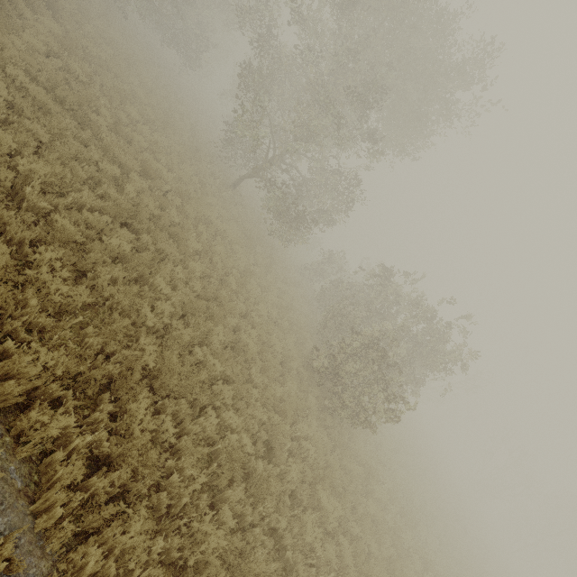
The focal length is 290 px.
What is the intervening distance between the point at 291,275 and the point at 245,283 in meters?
9.57

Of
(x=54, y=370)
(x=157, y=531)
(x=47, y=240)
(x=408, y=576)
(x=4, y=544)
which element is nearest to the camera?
(x=4, y=544)

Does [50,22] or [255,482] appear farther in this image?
[50,22]

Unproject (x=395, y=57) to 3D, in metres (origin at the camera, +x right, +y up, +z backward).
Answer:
(5.59, 12.10, -15.10)

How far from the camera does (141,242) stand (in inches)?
295

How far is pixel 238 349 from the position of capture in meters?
8.52

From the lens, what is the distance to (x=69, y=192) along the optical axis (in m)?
6.59

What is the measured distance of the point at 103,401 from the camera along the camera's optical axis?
4.43m

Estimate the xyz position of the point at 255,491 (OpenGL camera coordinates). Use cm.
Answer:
(-67, -415, -588)

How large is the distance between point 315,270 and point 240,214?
9012mm

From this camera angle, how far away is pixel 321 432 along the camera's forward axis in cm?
1018

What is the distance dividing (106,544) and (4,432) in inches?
68.1

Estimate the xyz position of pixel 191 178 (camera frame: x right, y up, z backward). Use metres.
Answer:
(-4.49, 5.12, -13.38)

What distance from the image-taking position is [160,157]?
39.0ft

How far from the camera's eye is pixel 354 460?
34.7 feet

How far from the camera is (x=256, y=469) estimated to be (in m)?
6.39

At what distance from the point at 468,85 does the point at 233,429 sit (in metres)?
20.5

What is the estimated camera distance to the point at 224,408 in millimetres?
6461

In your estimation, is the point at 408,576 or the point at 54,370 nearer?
the point at 54,370

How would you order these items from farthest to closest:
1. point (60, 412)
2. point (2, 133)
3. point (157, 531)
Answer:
point (2, 133) > point (157, 531) > point (60, 412)

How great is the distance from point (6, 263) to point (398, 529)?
13.7 m

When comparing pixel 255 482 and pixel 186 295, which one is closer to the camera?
pixel 255 482
